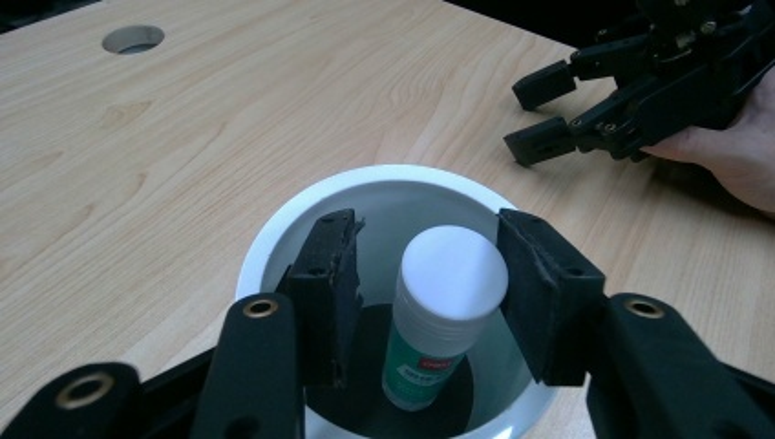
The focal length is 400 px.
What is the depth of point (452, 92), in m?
0.32
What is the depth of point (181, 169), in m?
0.25
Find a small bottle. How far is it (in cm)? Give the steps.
Position in the image: (454, 275)
Edge pixels: (396, 293), (474, 342)
Span in pixels = √((474 − 396)² + (342 − 293)²) = 92 px
Actual span ≈ 2.1 cm
Depth = focal length × actual span / span in pixels = 400 × 2.1 / 92 = 9.1 cm
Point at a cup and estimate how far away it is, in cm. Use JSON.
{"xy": [408, 198], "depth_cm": 13.2}
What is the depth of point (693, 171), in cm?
27.4
